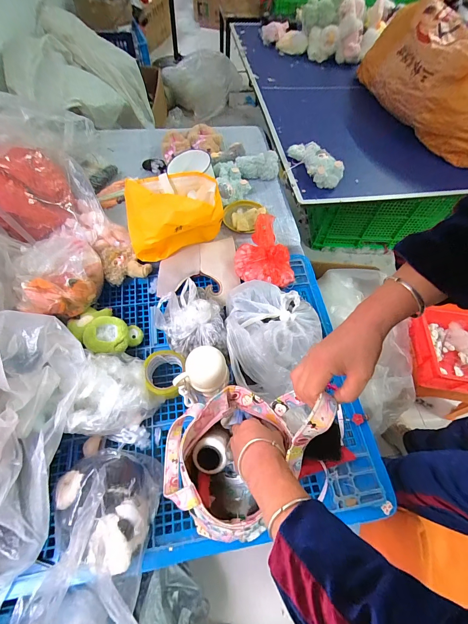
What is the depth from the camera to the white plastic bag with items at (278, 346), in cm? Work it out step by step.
Edge pixels: (271, 283), (271, 401)
Physical span across the line of sight ≈ 26.1 cm
Span in pixels = 401 - 283 = 118 px
Focal length ≈ 280 px
Distance = focal length · physical span / span in pixels = 280 · 26.1 / 118 = 61.9 cm
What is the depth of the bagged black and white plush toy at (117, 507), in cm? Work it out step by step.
Edge pixels: (111, 448), (111, 575)
Physical span across the line of sight ≈ 22.7 cm
Span in pixels = 575 - 448 = 127 px
Distance = focal length · physical span / span in pixels = 280 · 22.7 / 127 = 50.0 cm
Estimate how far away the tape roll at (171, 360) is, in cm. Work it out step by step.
Edge pixels: (165, 349), (165, 399)
Physical span across the line of sight ≈ 11.3 cm
Span in pixels = 399 - 349 = 50 px
Distance = focal length · physical span / span in pixels = 280 · 11.3 / 50 = 63.3 cm
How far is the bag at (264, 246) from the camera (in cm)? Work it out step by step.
Edge pixels: (266, 212), (266, 282)
Physical span across the line of sight ≈ 19.1 cm
Span in pixels = 282 - 212 = 70 px
Distance = focal length · physical span / span in pixels = 280 · 19.1 / 70 = 76.4 cm
